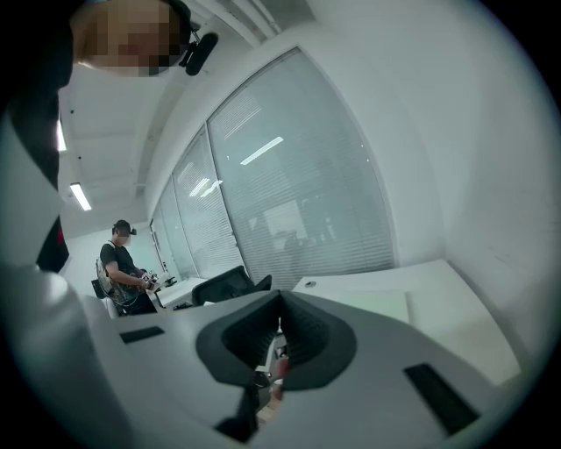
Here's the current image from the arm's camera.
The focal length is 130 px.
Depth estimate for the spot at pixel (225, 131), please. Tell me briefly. Somewhere near 0.914 metres.
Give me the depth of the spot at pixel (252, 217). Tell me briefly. Somewhere near 0.923 metres.
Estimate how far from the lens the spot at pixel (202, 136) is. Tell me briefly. 1.074 metres or so.
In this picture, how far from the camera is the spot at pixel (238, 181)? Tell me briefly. It's 0.927 metres away.
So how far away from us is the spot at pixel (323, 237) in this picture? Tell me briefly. It's 0.711 metres away.
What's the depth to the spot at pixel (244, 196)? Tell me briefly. That's 0.927 metres.
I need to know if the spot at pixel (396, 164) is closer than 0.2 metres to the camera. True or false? false
